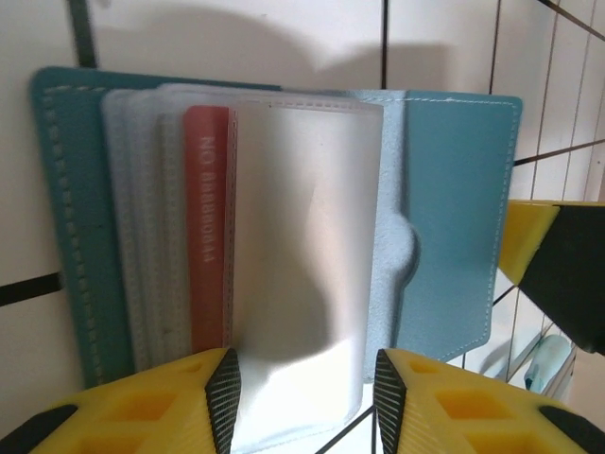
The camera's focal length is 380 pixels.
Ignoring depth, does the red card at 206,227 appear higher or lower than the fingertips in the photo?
In the photo, the red card at 206,227 appears higher than the fingertips.

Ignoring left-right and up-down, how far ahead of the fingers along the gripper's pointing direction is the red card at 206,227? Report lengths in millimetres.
Along the gripper's pointing direction, the red card at 206,227 lies ahead of the fingertips by 8 mm.

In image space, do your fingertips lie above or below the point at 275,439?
The fingertips appear above the point at 275,439 in the 2D image.

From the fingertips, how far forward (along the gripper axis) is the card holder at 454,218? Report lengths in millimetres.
Ignoring sideways offset, the card holder at 454,218 is ahead of the fingertips along the approach axis by 51 mm.

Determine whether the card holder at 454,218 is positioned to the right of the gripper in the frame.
yes

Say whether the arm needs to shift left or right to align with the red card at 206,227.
For alignment with the red card at 206,227, the direction of travel is left.

